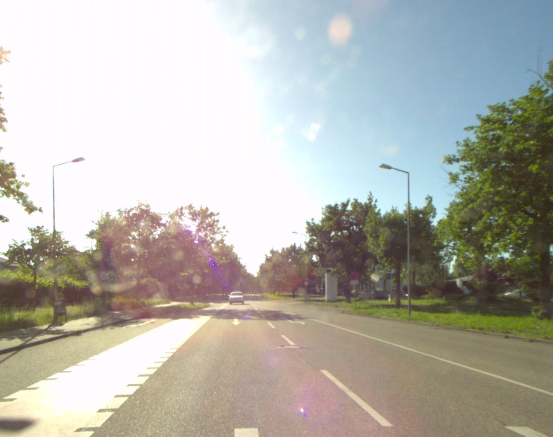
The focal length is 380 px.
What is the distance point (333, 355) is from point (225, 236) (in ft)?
102

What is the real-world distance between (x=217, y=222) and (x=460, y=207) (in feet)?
86.0

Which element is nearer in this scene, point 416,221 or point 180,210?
point 416,221

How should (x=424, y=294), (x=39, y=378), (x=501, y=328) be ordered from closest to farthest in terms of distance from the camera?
(x=39, y=378) → (x=501, y=328) → (x=424, y=294)

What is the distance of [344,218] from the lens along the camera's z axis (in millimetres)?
40362

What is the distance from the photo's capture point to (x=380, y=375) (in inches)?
288

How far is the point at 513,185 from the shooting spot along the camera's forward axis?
564 inches

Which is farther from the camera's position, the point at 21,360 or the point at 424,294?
the point at 424,294

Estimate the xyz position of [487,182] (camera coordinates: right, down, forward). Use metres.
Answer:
(7.21, -1.10, 14.81)

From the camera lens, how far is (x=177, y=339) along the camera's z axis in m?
13.0

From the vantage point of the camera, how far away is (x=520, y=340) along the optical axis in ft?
43.6

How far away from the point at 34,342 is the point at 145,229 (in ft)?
104

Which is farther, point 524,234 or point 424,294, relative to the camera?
point 424,294

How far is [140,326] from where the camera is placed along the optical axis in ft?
60.1

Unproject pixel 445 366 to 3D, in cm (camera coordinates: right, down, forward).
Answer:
(370, 326, 845)

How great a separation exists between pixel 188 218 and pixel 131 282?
38009 mm

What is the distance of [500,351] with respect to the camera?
1119 centimetres

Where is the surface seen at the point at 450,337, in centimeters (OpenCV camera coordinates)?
(638, 444, 1449)

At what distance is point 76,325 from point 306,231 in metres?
28.0

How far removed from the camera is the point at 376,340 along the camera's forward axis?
12841 mm

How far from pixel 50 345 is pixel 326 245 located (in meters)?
32.8

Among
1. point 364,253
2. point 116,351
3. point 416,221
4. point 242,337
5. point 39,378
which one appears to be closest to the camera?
point 39,378

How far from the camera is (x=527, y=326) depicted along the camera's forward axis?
48.9 ft
